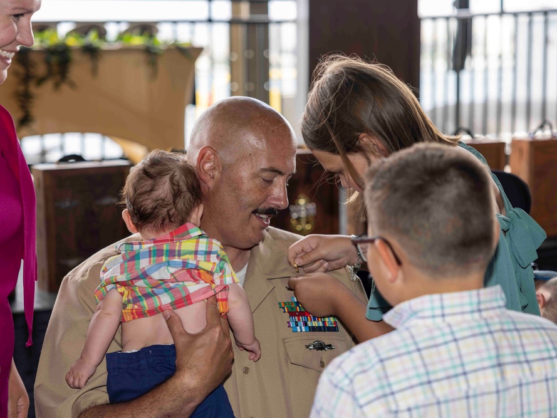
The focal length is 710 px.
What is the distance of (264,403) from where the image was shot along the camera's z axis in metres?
2.05

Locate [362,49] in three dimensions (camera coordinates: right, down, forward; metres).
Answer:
(0.58, -1.10, 4.95)

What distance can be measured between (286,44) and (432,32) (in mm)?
2814

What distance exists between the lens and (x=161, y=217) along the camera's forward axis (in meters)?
1.81

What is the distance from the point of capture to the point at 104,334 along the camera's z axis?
5.89 ft

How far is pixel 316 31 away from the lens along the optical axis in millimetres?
4981

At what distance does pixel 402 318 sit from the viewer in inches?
45.8

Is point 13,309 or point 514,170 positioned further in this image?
point 514,170

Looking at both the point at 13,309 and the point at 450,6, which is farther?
the point at 450,6

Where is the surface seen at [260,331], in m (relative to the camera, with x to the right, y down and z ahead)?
(-0.05, 0.37, 2.14)

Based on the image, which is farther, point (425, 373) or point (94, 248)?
point (94, 248)

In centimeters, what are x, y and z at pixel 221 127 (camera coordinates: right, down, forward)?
(-17, -25, 216)

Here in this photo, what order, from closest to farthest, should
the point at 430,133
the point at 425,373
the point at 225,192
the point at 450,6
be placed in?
the point at 425,373
the point at 430,133
the point at 225,192
the point at 450,6

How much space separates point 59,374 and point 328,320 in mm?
795

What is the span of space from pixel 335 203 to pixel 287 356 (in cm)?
228

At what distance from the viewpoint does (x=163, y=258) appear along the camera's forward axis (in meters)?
1.79

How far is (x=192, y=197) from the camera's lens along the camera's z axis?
6.08 feet

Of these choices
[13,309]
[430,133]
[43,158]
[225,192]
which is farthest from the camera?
[43,158]

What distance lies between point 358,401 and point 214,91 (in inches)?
281

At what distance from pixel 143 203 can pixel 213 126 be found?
466mm

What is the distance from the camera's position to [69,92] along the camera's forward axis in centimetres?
475

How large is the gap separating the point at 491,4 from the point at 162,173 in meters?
6.58

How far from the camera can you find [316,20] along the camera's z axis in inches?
195
